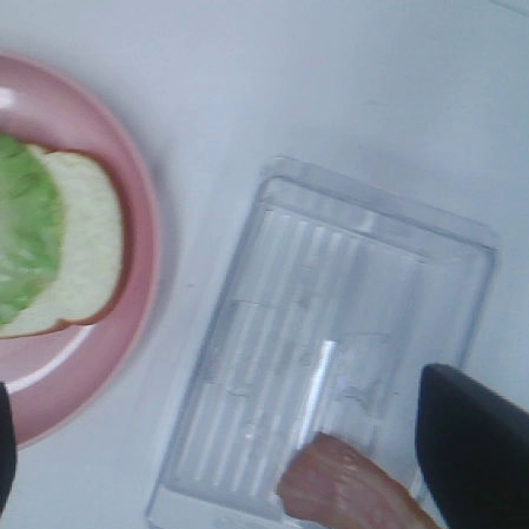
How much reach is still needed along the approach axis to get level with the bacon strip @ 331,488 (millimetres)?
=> Along the gripper's pointing direction, the bacon strip @ 331,488 lies ahead of the fingertips by 164 millimetres.
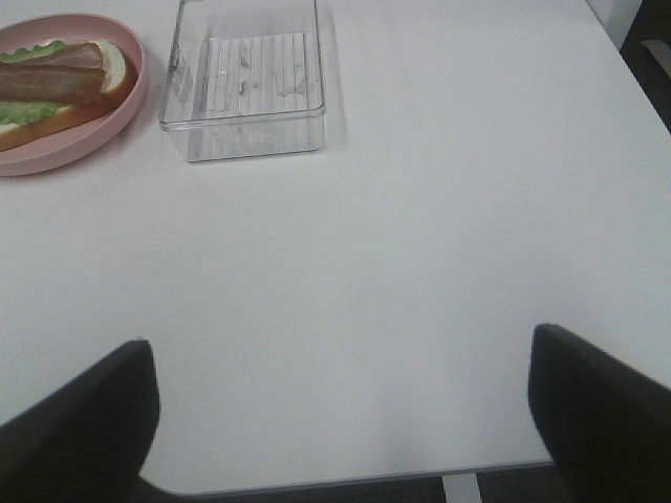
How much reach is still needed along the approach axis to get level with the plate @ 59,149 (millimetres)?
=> Along the gripper's pointing direction, the plate @ 59,149 lies ahead of the fingertips by 330 millimetres.
